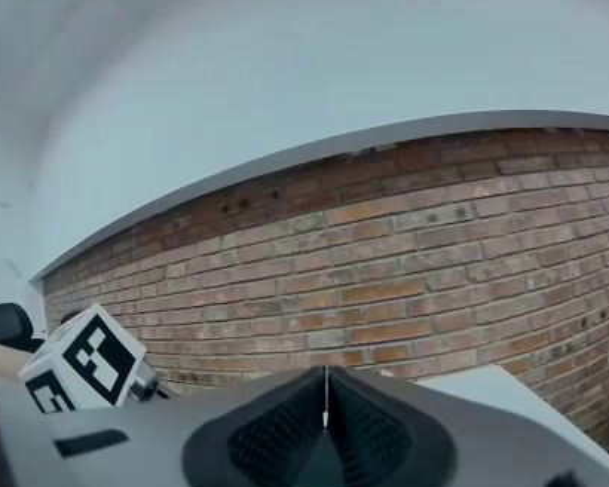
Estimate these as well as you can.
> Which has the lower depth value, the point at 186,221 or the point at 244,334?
the point at 244,334
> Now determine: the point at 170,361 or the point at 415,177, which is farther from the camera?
the point at 170,361
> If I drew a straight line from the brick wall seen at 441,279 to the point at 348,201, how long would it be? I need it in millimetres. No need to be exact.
approximately 350 millimeters
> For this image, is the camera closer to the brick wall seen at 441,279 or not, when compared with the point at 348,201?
yes
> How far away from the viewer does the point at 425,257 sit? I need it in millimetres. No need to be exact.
approximately 565 millimeters
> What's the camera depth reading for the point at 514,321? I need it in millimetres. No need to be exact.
approximately 459 millimeters
